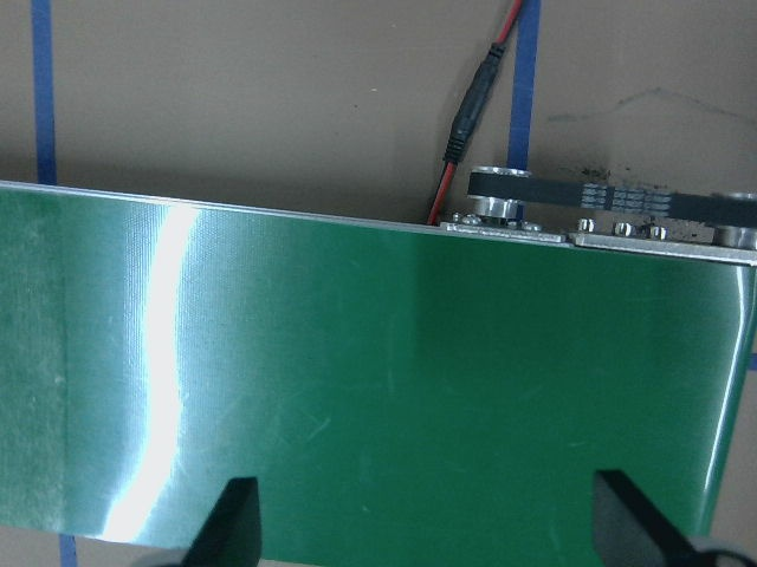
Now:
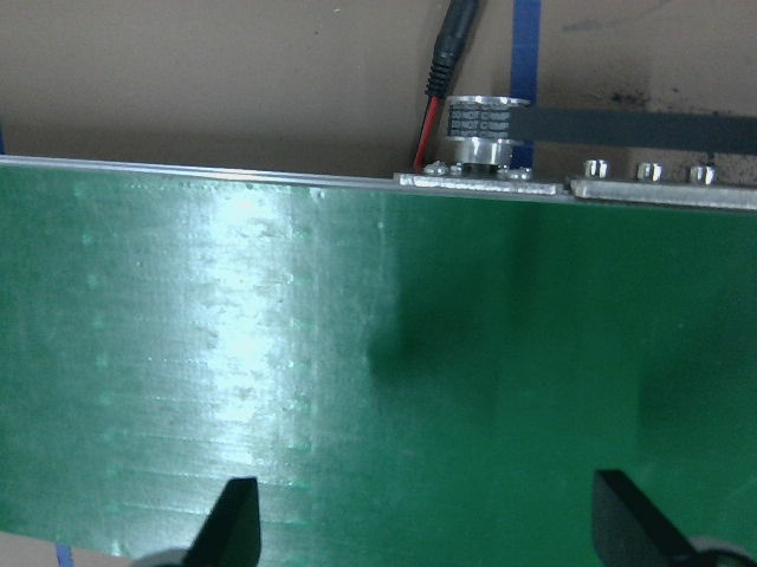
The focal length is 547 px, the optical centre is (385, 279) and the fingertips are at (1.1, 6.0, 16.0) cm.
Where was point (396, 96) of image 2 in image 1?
[417, 160]
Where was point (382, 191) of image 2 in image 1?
[423, 234]
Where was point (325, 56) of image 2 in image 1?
[361, 124]
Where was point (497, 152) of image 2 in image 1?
[507, 209]
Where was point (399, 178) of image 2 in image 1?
[445, 226]
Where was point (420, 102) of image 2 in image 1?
[437, 166]
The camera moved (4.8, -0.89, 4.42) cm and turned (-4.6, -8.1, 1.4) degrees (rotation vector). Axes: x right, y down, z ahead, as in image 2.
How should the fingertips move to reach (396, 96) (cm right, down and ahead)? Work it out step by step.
In image 1: (417, 160)
Lens distortion: small
Without the rotation = (417, 160) rotated by (4.6, 8.1, -1.4) degrees = (494, 109)
Parallax in x = 494 - 396 = 98 px
Pixels from centre = 494 - 385 = 109 px
Depth = (focal length * move right - pixels from centre * move ahead) / parallax = (547 * 4.8 - 109 * 4.42) / 98 = (2625.6 - 481.78) / 98 = 2143.82 / 98 = 21.9 cm
Right of the camera = (x - centre x) * depth / focal length = (396 - 385) * 21.9 / 547 = 0.4 cm
Down from the camera = (y - centre y) * depth / focal length = (96 - 279) * 21.9 / 547 = -7.3 cm
From the fingertips = (right, down, depth) - fingertips = (0.4, -7.3, 21.9) - (1.1, 6.0, 16.0) = (-0.7, -13.3, 5.9) cm
Between the fingers? no
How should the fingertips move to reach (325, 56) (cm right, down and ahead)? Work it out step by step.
In image 1: (361, 124)
Lens distortion: small
Without the rotation = (361, 124) rotated by (4.6, 8.1, -1.4) degrees = (434, 74)
Parallax in x = 434 - 325 = 109 px
Pixels from centre = 434 - 385 = 49 px
Depth = (focal length * move right - pixels from centre * move ahead) / parallax = (547 * 4.8 - 49 * 4.42) / 109 = (2625.6 - 216.58) / 109 = 2409.02 / 109 = 22.1 cm
Right of the camera = (x - centre x) * depth / focal length = (325 - 385) * 22.1 / 547 = -2.4 cm
Down from the camera = (y - centre y) * depth / focal length = (56 - 279) * 22.1 / 547 = -9.0 cm
From the fingertips = (right, down, depth) - fingertips = (-2.4, -9.0, 22.1) - (1.1, 6.0, 16.0) = (-3.5, -15.0, 6.1) cm
Between the fingers? no
